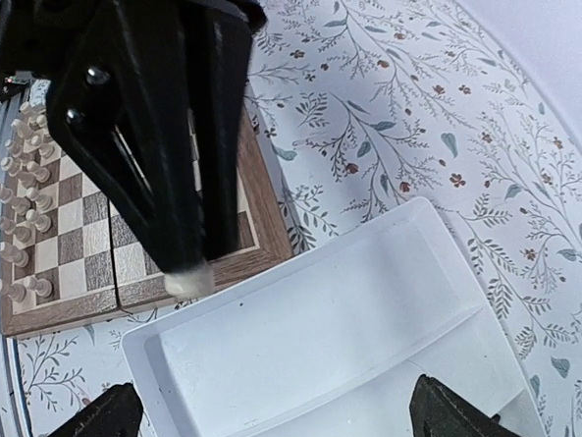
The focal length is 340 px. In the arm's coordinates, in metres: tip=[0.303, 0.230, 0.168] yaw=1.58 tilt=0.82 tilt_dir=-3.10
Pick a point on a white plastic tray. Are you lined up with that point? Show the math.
White plastic tray: pixel (286, 372)
Where the gripper would land if it went straight down: (282, 378)
Error right in the picture ≈ 0.003 m
Error up in the picture ≈ 0.004 m
Picture right, in the arm's axes = (cos(yaw), sin(yaw)) = (cos(1.58), sin(1.58)) = (-0.009, 1.000)
Picture up, in the arm's axes = (-sin(yaw), cos(yaw)) = (-1.000, -0.009)
Move = error right × picture right + error up × picture up = 0.003 × (-0.009, 1.000) + 0.004 × (-1.000, -0.009) = (-0.004, 0.003) m
Target = tip + move = (0.303, 0.230) + (-0.004, 0.003) = (0.299, 0.233) m
Distance to move = √((-0.004)² + 0.003²) = 0.005 m
Lined up (within 0.02 m)? 0.005 < 0.02, so yes
